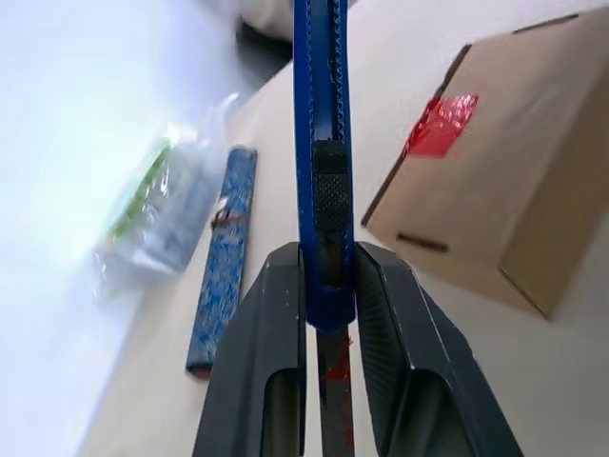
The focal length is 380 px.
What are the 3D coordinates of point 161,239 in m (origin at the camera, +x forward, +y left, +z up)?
(0.572, 0.217, -0.014)

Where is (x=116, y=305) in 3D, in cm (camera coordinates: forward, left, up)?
(59.3, 29.7, -11.9)

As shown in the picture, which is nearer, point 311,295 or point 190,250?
point 311,295

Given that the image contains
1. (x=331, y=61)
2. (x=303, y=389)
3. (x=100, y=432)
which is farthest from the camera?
(x=100, y=432)

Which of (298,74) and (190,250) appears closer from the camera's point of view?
(298,74)

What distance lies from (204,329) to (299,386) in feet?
1.012

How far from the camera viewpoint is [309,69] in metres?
0.088

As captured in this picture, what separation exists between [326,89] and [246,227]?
0.350m

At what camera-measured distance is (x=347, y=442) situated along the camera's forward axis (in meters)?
0.101

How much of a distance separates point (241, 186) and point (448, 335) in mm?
430

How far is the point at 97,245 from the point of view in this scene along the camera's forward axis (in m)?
0.591

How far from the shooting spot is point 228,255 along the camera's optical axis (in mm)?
395

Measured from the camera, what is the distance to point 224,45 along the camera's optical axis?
2.902ft

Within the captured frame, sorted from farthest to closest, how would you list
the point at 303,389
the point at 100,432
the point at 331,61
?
1. the point at 100,432
2. the point at 331,61
3. the point at 303,389

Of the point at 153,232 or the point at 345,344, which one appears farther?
the point at 153,232

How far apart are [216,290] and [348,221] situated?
30.2 centimetres

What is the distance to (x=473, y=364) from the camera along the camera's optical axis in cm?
6.1

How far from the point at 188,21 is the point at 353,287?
3.074ft

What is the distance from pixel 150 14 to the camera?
0.798 metres

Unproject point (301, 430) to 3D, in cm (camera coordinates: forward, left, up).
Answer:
(6.7, 0.0, -3.6)

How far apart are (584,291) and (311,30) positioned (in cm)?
14.8

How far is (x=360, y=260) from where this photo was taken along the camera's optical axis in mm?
89

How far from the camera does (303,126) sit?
0.295 ft
